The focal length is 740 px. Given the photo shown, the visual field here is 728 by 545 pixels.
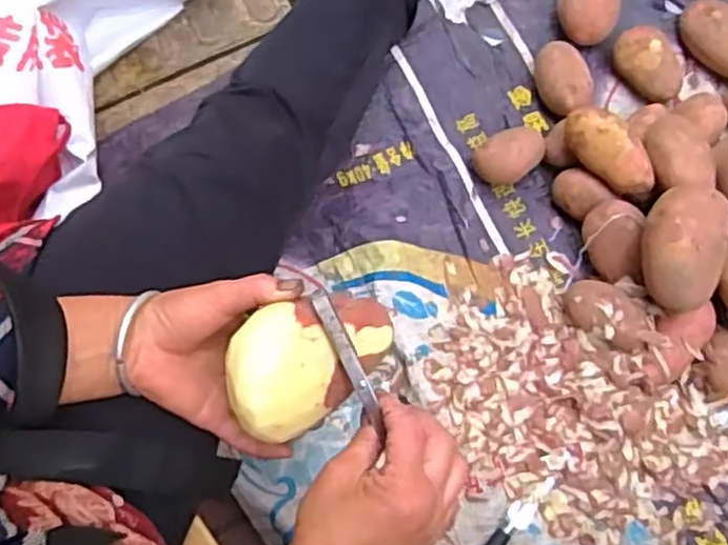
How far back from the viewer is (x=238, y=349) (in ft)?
1.439

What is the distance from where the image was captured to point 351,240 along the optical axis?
32.98 inches

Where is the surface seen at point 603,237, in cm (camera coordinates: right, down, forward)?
(25.6, -3.8, 78.8)

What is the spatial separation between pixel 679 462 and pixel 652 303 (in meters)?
0.170

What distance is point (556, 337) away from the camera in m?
0.802

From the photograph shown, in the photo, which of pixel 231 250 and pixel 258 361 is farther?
pixel 231 250

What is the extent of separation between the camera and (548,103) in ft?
2.820

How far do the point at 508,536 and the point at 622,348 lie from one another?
0.229 m

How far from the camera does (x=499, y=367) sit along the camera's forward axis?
0.800m

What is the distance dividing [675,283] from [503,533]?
30.8 centimetres

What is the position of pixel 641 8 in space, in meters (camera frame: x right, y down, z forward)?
(0.344, -0.327, 0.914)

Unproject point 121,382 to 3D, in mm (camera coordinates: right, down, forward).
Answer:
(-154, 70, 471)

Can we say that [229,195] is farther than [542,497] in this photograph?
No

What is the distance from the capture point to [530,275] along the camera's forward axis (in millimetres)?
832

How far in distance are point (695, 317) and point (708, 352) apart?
40mm

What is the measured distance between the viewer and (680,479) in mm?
770

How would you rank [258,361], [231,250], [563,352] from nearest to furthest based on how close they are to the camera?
1. [258,361]
2. [231,250]
3. [563,352]

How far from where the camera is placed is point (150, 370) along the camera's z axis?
0.475m

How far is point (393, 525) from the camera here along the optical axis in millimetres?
422

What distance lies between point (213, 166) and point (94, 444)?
0.812 ft

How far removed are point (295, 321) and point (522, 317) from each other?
0.430m

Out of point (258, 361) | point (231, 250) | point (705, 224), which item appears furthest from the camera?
point (705, 224)

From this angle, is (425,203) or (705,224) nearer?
(705,224)
